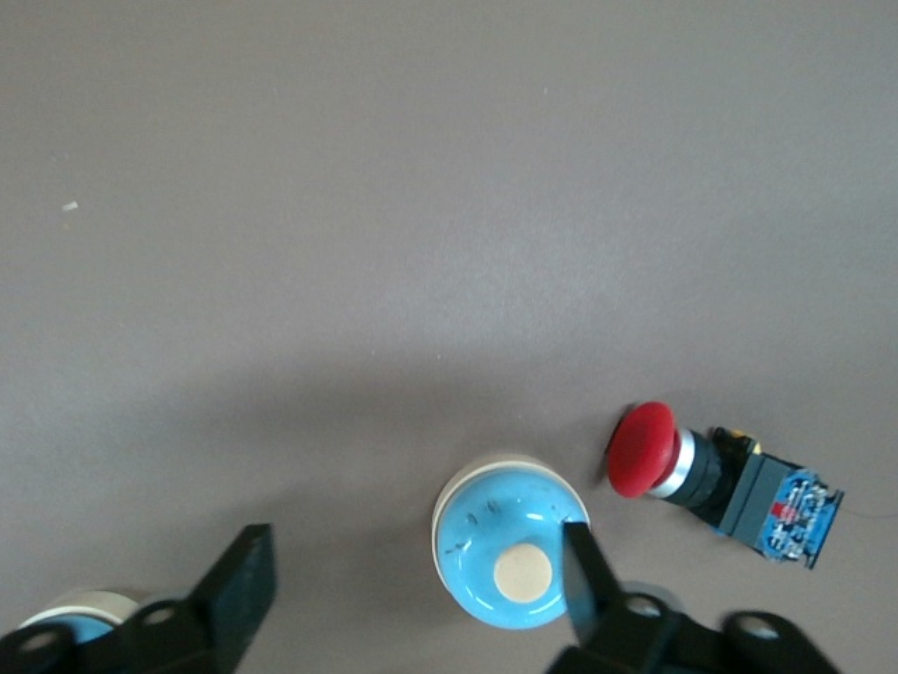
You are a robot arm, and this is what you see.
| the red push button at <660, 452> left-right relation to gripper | right |
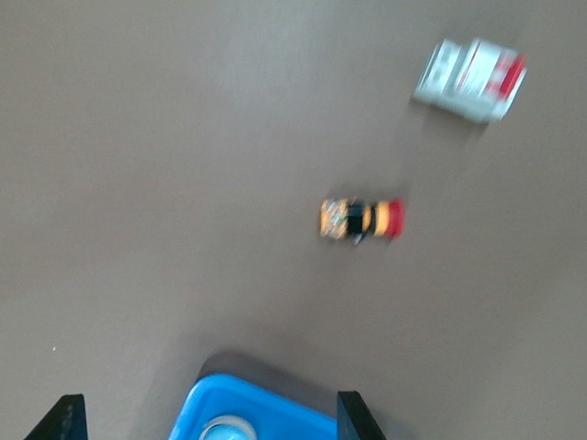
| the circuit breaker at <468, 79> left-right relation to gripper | right |
